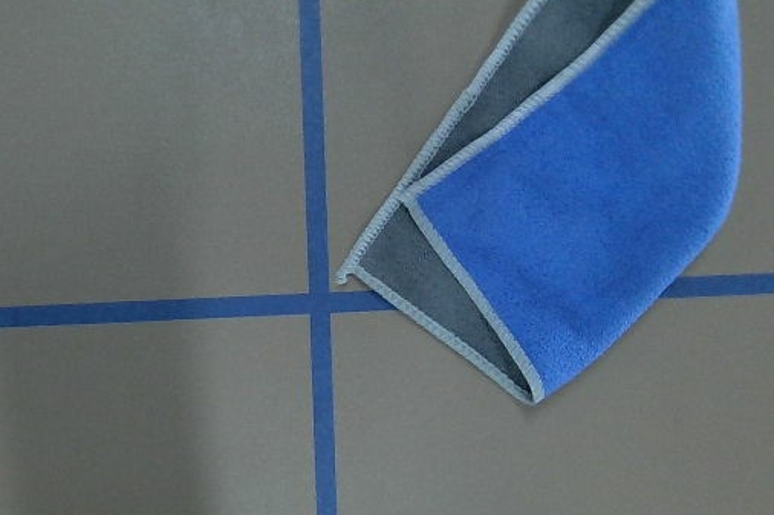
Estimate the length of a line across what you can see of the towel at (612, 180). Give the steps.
Actual size ≈ 13.1 cm
Edges: (474, 81), (704, 246)
Size in the image = sqrt((704 - 474)^2 + (246 - 81)^2) = 283 px
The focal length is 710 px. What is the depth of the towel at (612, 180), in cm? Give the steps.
Distance from the camera = focal length * actual size / size in the image = 710 * 13.1 / 283 = 32.9 cm
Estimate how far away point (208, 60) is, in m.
0.339
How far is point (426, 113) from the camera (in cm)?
34.1
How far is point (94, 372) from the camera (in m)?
0.346
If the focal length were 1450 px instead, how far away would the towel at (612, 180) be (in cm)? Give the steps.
Distance from the camera = focal length * actual size / size in the image = 1450 * 13.1 / 283 = 67.1 cm
